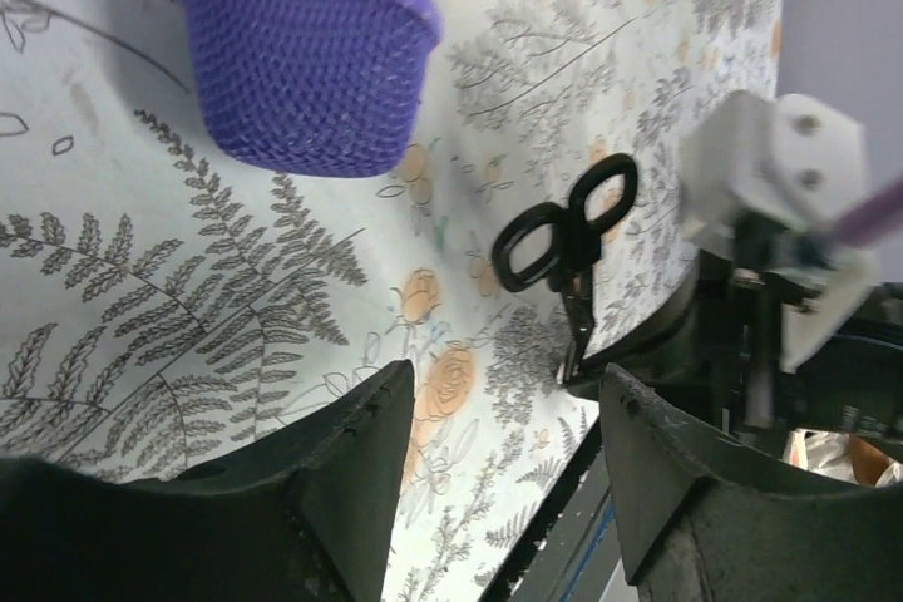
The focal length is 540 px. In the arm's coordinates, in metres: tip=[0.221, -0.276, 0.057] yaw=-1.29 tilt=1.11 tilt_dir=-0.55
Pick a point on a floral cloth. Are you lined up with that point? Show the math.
Floral cloth: pixel (210, 287)
Spot straight below the gripper: (384, 346)
Gap right in the picture ≈ -0.053 m
Gap up in the picture ≈ 0.028 m
Picture right, in the arm's axes = (cos(yaw), sin(yaw)) = (cos(-1.29), sin(-1.29)) = (0.277, -0.961)
Picture up, in the arm's axes = (-sin(yaw), cos(yaw)) = (0.961, 0.277)
Move = gap right × picture right + gap up × picture up = -0.053 × (0.277, -0.961) + 0.028 × (0.961, 0.277) = (0.012, 0.059) m
New position = tip + move = (0.221, -0.276) + (0.012, 0.059) = (0.233, -0.217) m
Length of the move = √(0.012² + 0.059²) = 0.060 m
Lined up (within 0.02 m)? 0.060 ≥ 0.02, so no
